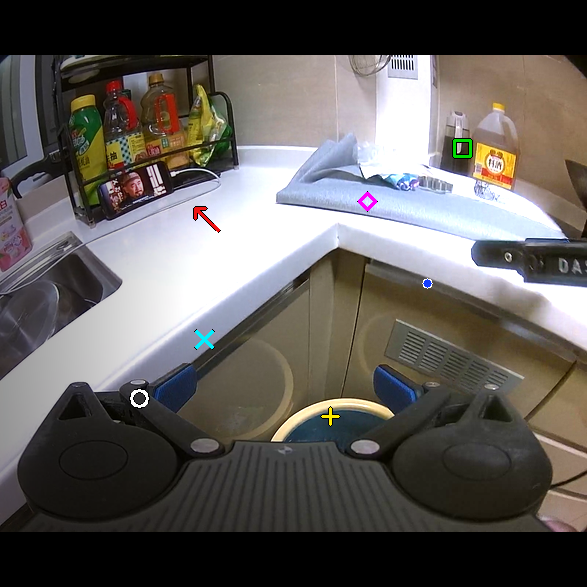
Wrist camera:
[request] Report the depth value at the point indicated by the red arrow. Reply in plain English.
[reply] Estimated at 41.6 cm.
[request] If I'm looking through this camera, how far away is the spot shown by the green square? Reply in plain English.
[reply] It's about 51.8 cm away.
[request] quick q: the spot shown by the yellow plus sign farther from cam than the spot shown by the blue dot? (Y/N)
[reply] Y.
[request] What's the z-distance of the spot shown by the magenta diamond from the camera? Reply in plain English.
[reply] It's roughly 34.3 cm from the lens.
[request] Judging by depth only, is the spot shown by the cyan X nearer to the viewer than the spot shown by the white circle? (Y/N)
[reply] N.
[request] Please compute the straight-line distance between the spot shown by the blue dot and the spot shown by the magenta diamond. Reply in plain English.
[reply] Best guess: 13.6 cm.
